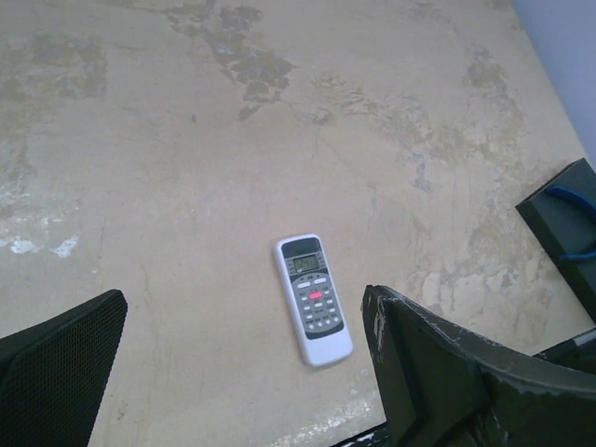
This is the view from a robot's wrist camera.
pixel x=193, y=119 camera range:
444 mm
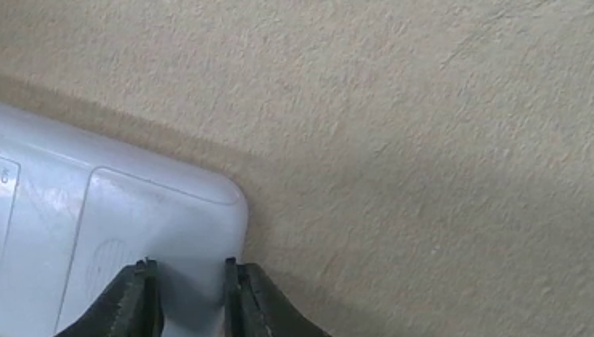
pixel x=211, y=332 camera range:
158 mm
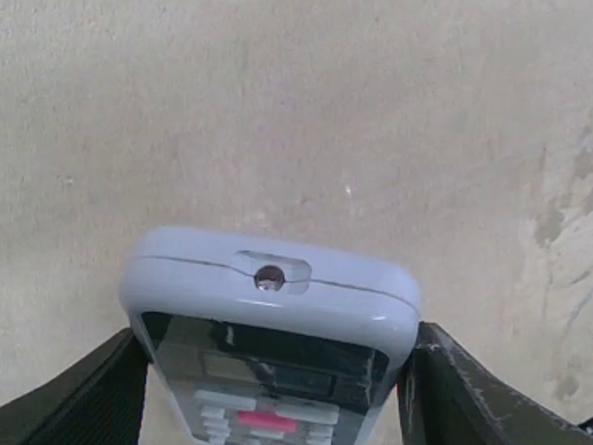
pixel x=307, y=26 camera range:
222 mm
